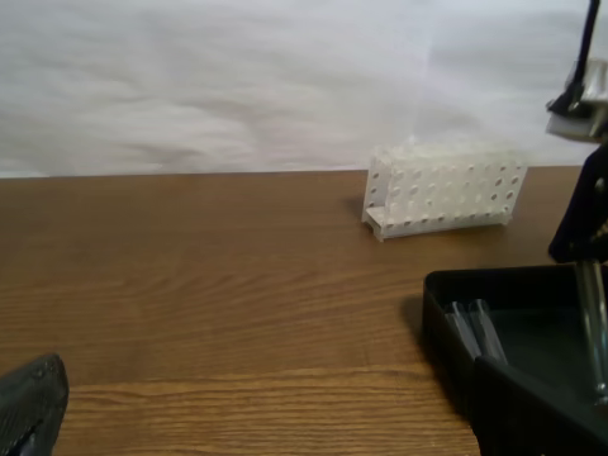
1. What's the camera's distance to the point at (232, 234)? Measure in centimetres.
47.7
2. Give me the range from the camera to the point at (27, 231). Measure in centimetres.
45.3
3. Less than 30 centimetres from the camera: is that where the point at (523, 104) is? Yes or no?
no
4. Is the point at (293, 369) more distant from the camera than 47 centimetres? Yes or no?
no
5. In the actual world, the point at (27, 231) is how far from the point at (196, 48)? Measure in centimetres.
31.2
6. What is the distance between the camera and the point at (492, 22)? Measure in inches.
22.9
